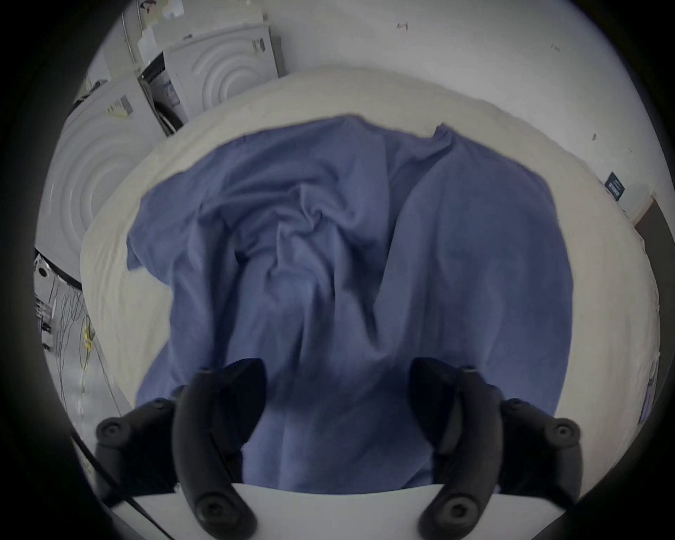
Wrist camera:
Tell me how far into the scene pixel (475,148) sits, measured from the camera. (in millimetres) Answer in JSON.
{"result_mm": 207}
depth check: pixel (178,201) vs pixel (464,282), which is farther
Answer in JSON.
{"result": "pixel (178,201)"}
Depth of pixel (322,274) from the viewer? (in millimetres) Answer in JSON.
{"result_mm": 153}
